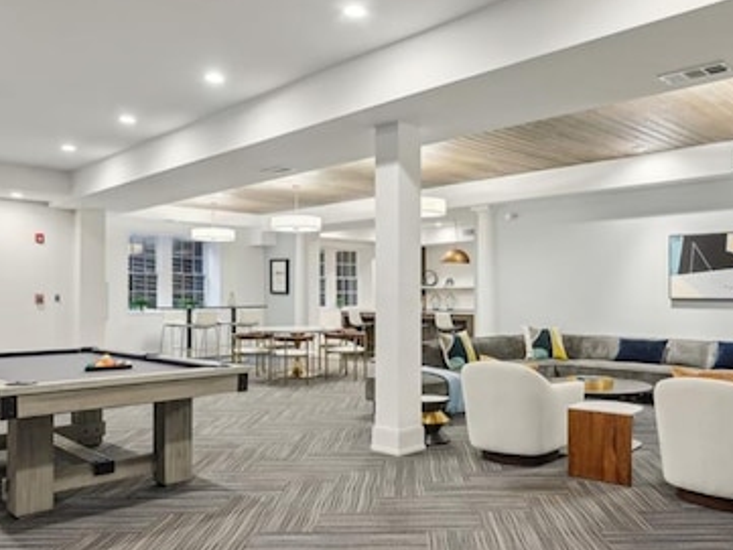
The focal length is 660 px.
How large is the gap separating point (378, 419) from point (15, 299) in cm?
692

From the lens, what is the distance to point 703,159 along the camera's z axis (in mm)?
7394

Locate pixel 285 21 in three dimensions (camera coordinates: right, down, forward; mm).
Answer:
(-529, -1693, 4546)

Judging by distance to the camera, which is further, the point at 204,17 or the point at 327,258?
the point at 327,258

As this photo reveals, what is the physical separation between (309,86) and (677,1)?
122 inches

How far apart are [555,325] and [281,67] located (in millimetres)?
5946

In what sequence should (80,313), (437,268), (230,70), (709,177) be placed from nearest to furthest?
(230,70)
(709,177)
(80,313)
(437,268)

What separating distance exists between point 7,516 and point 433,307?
11890 millimetres

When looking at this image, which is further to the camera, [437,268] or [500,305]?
[437,268]

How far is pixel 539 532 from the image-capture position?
139 inches

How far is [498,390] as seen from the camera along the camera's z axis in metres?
4.90

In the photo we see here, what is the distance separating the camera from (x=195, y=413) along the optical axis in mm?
7271

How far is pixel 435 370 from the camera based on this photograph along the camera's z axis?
23.9 feet

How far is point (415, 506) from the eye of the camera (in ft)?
13.2

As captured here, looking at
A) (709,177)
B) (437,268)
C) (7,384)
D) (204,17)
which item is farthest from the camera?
(437,268)

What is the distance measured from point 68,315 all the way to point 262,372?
3.04 metres

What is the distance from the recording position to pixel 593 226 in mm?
9245

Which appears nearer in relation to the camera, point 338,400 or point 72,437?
point 72,437

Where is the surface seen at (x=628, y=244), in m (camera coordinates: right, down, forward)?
(3.61, -0.42, 8.85)

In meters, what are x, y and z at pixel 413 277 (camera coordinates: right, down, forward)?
(0.39, 0.02, 5.43)

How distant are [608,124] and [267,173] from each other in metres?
3.74

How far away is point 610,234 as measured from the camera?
29.7 ft

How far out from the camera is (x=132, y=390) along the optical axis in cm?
412
